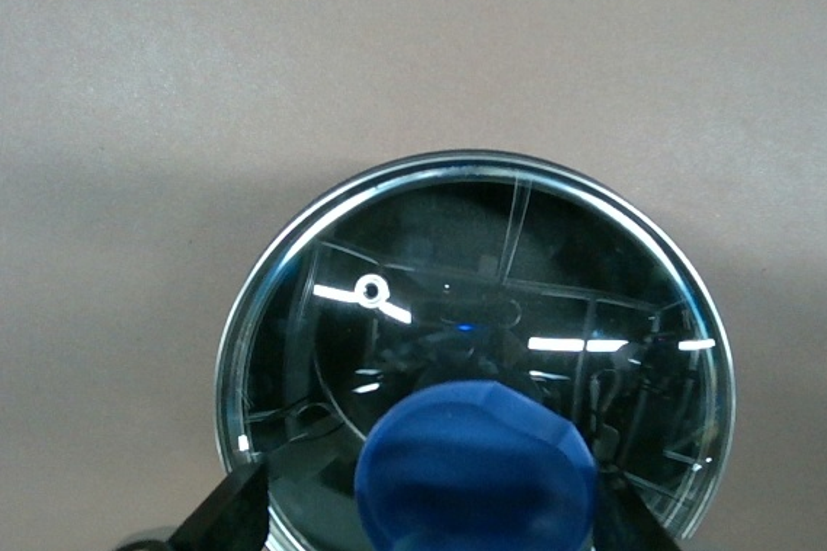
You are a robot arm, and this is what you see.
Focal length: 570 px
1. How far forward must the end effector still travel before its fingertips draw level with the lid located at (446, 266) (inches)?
Approximately 1.6 inches.
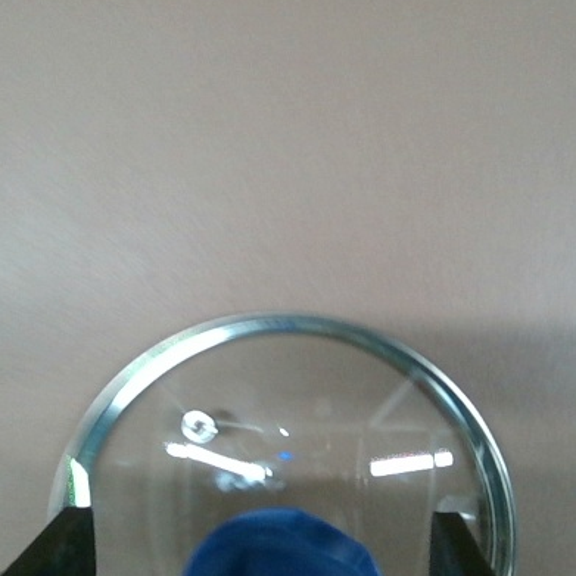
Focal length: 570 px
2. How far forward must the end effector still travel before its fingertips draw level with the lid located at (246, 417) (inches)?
Approximately 2.2 inches.
